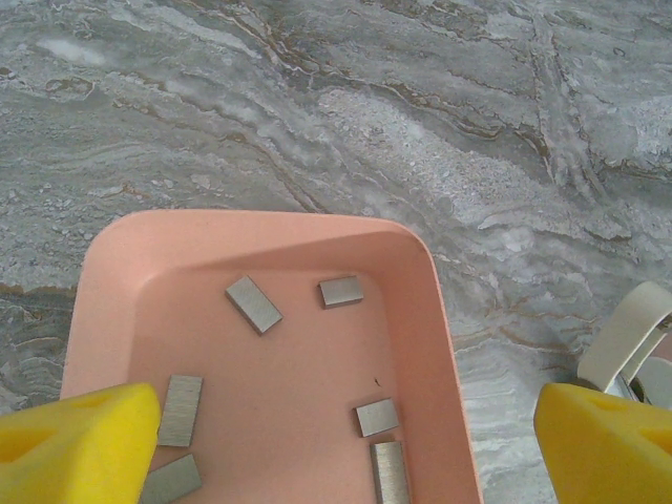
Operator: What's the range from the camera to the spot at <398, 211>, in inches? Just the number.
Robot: 9.2
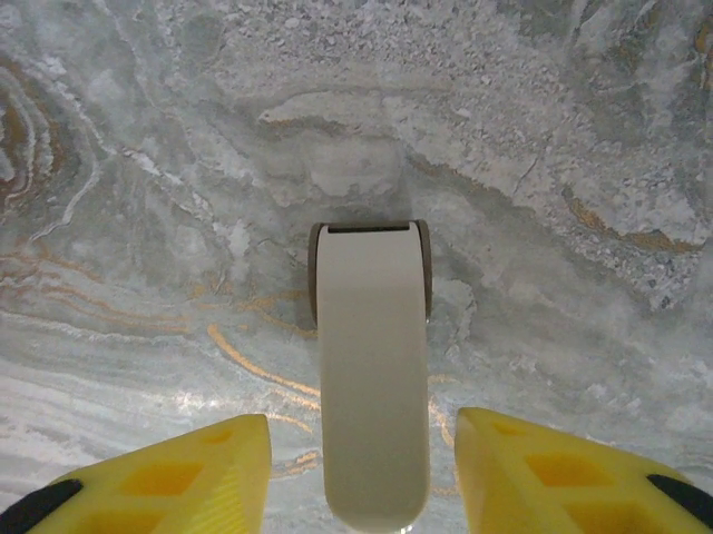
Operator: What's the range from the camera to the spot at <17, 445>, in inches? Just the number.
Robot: 5.4
